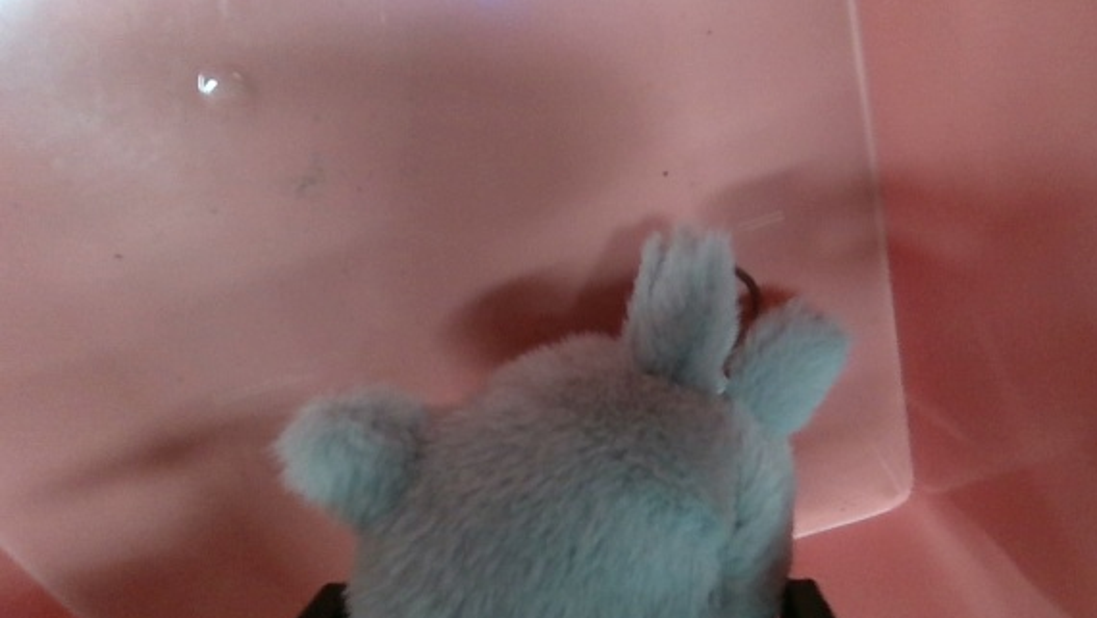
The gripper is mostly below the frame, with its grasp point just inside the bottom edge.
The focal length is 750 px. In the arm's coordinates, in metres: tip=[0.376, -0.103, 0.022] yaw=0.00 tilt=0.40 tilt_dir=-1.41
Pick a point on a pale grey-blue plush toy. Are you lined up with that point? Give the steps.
Pale grey-blue plush toy: at (574, 534)
Where the gripper would land: (568, 510)
Error right in the image ≈ 0.002 m
Error up in the image ≈ 0.048 m, after correcting for the viewing angle (in raw pixels, the point is below the landing spot)
Image right, in the arm's axes = (cos(yaw), sin(yaw)) = (cos(0.00), sin(0.00)) = (1.000, 0.000)
Image up, in the arm's axes = (-sin(yaw), cos(yaw)) = (0.000, 1.000)
Move = error right * image right + error up * image up = 0.002 * (1.000, 0.000) + 0.048 * (0.000, 1.000) = (0.002, 0.048) m
Target = tip + move = (0.376, -0.103) + (0.002, 0.048) = (0.378, -0.055) m
Distance to move = sqrt(0.002^2 + 0.048^2) = 0.048 m
Lined up (within 0.02 m)? 0.048 >= 0.02, so no
